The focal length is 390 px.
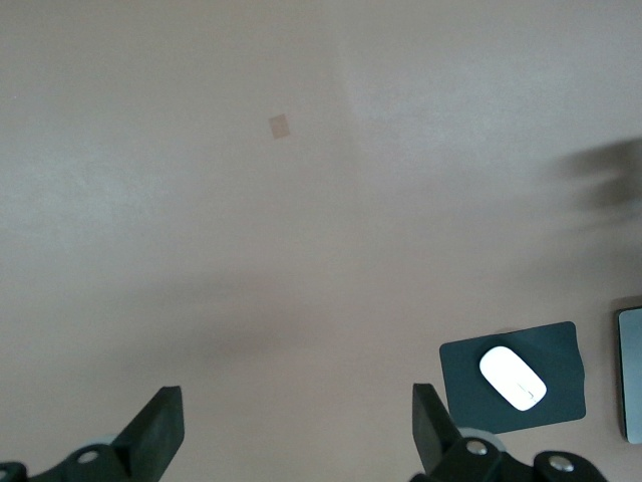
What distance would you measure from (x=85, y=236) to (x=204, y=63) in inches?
11.82

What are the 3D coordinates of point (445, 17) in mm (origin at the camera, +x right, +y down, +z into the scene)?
(163, -304, 515)

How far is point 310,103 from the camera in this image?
20.99 inches

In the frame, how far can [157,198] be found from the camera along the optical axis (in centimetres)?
55.4

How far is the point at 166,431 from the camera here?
13.4cm

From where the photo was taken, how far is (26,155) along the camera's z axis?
1.793ft

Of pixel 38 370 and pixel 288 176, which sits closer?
pixel 288 176

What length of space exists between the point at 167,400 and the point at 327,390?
0.489 metres

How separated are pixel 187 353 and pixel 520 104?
23.57 inches

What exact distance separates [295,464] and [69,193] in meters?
0.532

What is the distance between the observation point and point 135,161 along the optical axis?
1.793 feet

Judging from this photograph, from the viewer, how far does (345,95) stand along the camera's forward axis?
0.531 m

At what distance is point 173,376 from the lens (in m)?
0.592

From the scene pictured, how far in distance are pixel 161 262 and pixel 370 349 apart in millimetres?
336

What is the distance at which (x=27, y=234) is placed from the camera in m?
0.563

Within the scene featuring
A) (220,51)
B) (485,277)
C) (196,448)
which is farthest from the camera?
(196,448)

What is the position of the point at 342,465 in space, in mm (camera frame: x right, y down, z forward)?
(29, 348, 611)

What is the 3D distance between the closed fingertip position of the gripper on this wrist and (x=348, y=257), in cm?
40.4

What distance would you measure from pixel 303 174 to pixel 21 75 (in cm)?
40.9

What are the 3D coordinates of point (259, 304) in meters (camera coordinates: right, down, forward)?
(-0.096, 0.088, 0.574)

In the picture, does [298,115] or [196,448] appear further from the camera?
[196,448]

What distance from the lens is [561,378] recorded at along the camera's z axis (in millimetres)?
583

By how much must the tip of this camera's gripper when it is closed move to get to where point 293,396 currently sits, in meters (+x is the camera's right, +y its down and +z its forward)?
(-0.037, 0.169, 0.430)

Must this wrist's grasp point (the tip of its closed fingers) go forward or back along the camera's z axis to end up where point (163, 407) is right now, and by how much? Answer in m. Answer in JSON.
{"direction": "back", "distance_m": 0.032}

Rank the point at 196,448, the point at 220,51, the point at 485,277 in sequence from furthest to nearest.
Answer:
the point at 196,448 → the point at 485,277 → the point at 220,51

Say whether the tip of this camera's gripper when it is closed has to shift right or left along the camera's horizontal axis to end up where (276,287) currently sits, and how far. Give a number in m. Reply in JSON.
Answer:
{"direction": "left", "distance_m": 0.060}
